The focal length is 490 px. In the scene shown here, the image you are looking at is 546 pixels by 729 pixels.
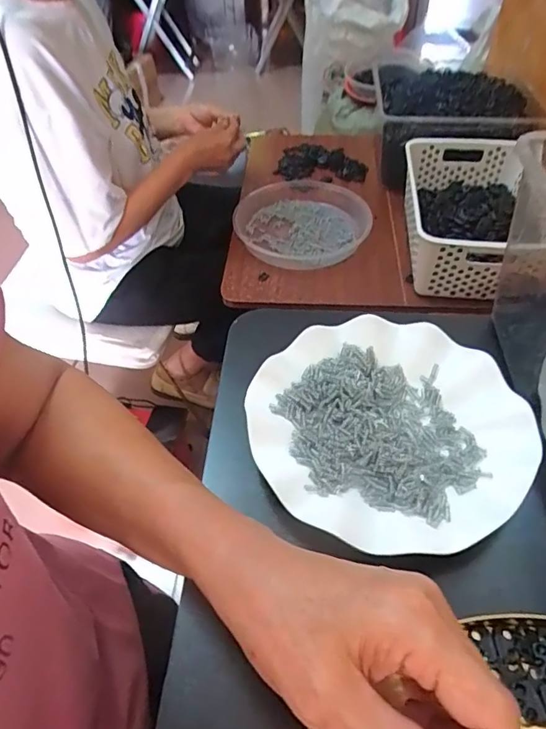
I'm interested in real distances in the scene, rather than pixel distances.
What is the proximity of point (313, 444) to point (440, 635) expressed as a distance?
166mm

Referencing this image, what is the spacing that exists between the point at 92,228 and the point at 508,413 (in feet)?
2.26

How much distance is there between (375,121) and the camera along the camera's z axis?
4.277ft

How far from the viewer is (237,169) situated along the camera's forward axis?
1.23 meters

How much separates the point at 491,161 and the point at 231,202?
19.67 inches

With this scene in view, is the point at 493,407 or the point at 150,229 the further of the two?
the point at 150,229

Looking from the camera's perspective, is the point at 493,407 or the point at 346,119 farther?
the point at 346,119

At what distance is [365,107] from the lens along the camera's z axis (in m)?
1.34

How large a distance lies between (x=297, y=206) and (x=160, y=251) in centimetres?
28.6

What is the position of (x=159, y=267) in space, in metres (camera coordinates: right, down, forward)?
(-0.229, -0.195, 0.994)

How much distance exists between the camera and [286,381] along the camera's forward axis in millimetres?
362

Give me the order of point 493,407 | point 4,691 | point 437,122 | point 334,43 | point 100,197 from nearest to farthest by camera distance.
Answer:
point 4,691 < point 493,407 < point 100,197 < point 437,122 < point 334,43

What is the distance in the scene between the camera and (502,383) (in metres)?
0.35

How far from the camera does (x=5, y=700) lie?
217mm

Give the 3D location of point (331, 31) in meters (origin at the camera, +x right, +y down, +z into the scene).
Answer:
(0.183, -1.051, 1.561)

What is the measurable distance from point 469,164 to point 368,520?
813 millimetres

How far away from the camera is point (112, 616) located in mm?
374

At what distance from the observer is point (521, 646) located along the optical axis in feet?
0.84

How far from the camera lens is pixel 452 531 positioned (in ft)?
0.95

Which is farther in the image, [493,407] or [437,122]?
[437,122]

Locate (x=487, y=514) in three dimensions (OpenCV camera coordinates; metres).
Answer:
(0.126, 0.088, 0.290)

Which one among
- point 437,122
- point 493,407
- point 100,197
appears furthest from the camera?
point 437,122
